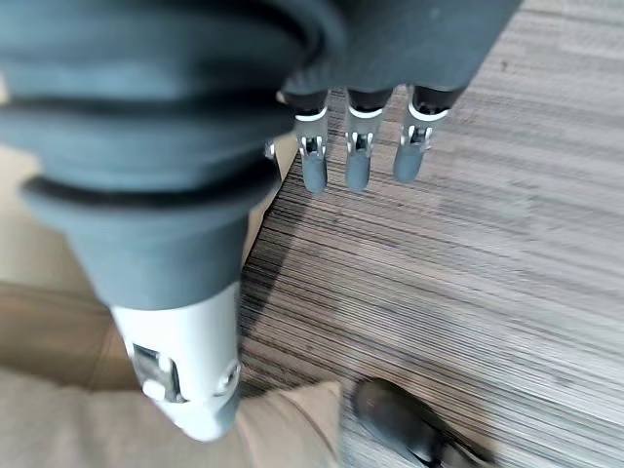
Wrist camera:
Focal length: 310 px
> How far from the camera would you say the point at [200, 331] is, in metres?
0.077 metres
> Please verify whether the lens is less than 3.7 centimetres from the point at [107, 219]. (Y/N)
N
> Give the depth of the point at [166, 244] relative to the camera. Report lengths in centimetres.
5.8 centimetres
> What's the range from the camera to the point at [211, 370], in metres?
0.088 metres
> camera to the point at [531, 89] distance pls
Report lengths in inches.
19.7 inches
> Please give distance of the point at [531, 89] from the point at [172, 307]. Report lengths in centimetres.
65.6 centimetres
